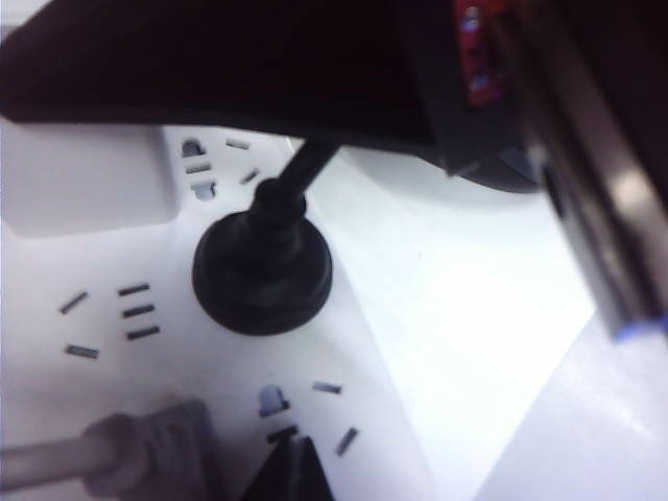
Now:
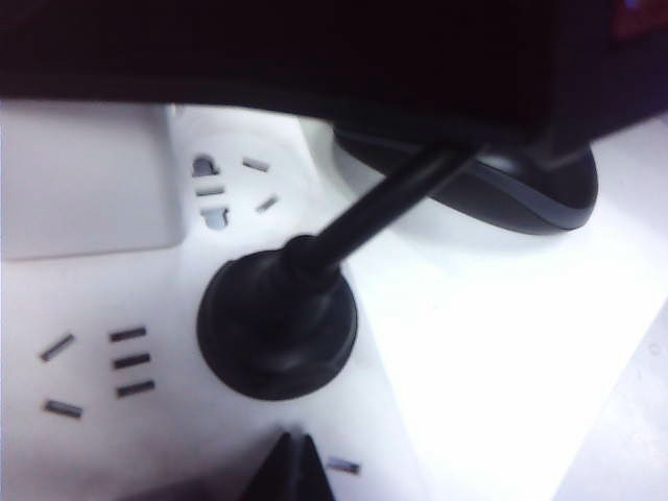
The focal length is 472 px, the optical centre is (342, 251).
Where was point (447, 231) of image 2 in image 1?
[427, 200]
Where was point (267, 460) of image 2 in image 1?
on the gripper
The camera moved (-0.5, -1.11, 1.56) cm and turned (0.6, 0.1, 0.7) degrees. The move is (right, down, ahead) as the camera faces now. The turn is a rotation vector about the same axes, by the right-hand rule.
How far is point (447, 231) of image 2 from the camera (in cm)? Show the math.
Match in image 1: (427, 200)
Lens distortion: small
Corrected for the turn = (427, 200) rotated by (-0.6, -0.1, -0.7) degrees = (425, 204)
Parallax in y = 204 − 231 = -27 px
Pixels from centre = 204 − 251 = -47 px
Depth = (focal length × move down − pixels from centre × move ahead) ÷ parallax = (472 × (-1.11) − (-47) × 1.56) ÷ (-27) = (-523.92 − (-73.32)) ÷ (-27) = -450.6 ÷ (-27) = 16.7 cm
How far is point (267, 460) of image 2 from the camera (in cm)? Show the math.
Match in image 1: it moves with the camera, so can't triangulate
Depth ≈ 8.7 cm
